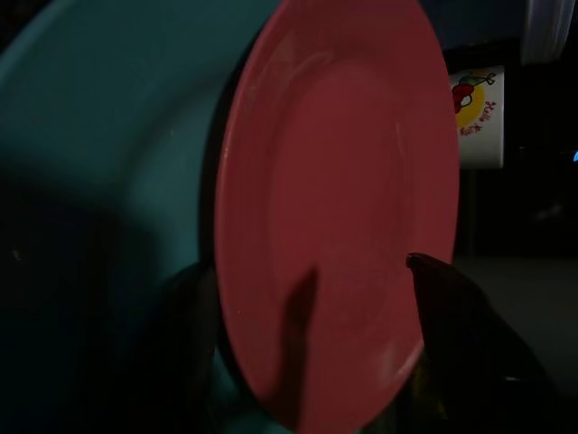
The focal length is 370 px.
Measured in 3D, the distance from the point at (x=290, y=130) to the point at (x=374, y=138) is 79 mm.
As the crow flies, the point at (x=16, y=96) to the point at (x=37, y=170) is 14 mm.
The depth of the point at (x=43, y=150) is 72 mm.
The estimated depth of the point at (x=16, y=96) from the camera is 68 mm.
